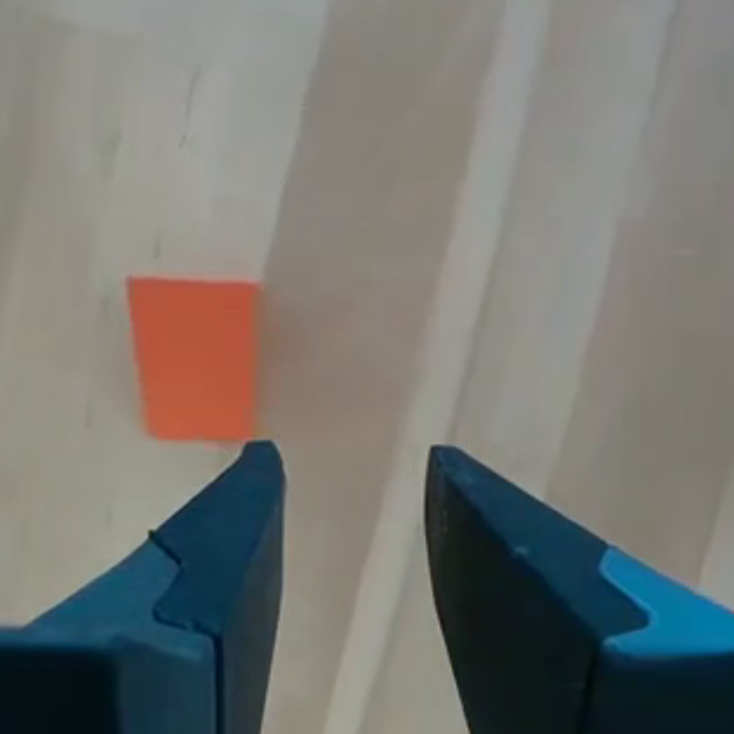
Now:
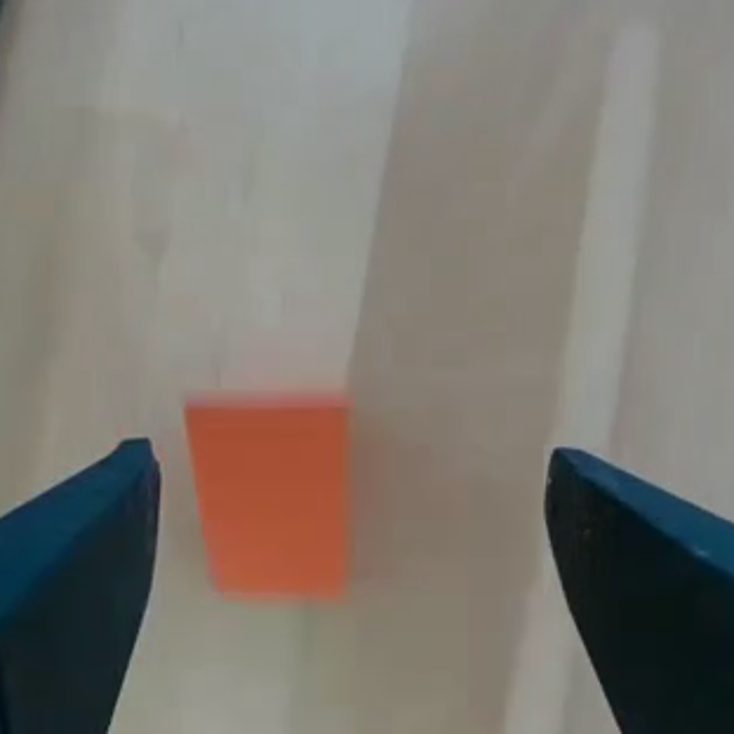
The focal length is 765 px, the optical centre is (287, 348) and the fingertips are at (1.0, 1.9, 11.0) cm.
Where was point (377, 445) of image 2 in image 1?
[285, 319]
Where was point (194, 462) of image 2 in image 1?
[133, 325]
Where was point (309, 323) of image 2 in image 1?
[236, 217]
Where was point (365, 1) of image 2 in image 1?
out of view
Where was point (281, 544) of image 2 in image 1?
[200, 395]
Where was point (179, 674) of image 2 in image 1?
[108, 502]
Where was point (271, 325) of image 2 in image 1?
[204, 218]
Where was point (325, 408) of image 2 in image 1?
[242, 287]
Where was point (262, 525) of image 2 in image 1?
[185, 379]
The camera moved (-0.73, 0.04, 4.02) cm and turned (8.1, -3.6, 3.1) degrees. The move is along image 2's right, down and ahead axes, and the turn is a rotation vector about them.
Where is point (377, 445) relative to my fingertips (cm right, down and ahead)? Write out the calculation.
Match in image 1: (285, 319)
Lens distortion: small
With the camera's turn undone = (285, 319) rotated by (-8.1, 3.6, -3.1) degrees = (335, 426)
Shift in x = 335 - 377 = -42 px
Pixels from centre = 335 - 287 = 48 px
Depth = (focal length * move right - pixels from centre * move ahead) / shift = (765 * (-0.73) - 48 * 4.02) / (-42) = (-558.45 - 192.96) / (-42) = -751.41 / (-42) = 17.9 cm
Right of the camera = (x - centre x) * depth / focal length = (377 - 287) * 17.9 / 765 = 2.1 cm
Down from the camera = (y - centre y) * depth / focal length = (445 - 348) * 17.9 / 765 = 2.3 cm
Offset = (right, down, depth) - fingertips = (2.1, 2.3, 17.9) - (1.0, 1.9, 11.0) = (1.1, 0.4, 6.9) cm
Would closing now pinch that exact spot? no
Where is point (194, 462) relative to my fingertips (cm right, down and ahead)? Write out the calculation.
Match in image 1: (133, 325)
Lens distortion: small
With the camera's turn undone = (133, 325) rotated by (-8.1, 3.6, -3.1) degrees = (184, 440)
Shift in y = 440 - 462 = -22 px
Pixels from centre = 440 - 348 = 92 px
Depth = (focal length * move down - pixels from centre * move ahead) / shift = (765 * 0.04 - 92 * 4.02) / (-22) = (30.6 - 369.84) / (-22) = -339.24 / (-22) = 15.4 cm
Right of the camera = (x - centre x) * depth / focal length = (194 - 287) * 15.4 / 765 = -1.9 cm
Down from the camera = (y - centre y) * depth / focal length = (462 - 348) * 15.4 / 765 = 2.3 cm
Offset = (right, down, depth) - fingertips = (-1.9, 2.3, 15.4) - (1.0, 1.9, 11.0) = (-2.9, 0.4, 4.4) cm
Would closing now pinch that exact spot? no
